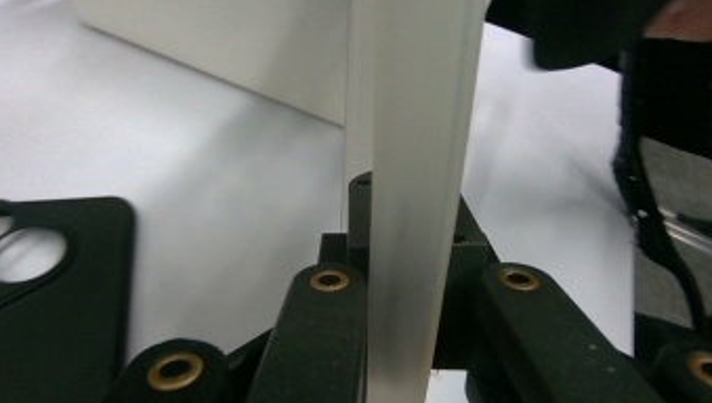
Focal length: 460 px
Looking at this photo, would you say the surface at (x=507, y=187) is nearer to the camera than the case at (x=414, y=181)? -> nope
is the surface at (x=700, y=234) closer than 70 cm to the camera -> nope
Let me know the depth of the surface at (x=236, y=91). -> The depth is 0.307 m.
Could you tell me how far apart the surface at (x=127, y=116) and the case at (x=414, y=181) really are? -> Roughly 0.262 m.
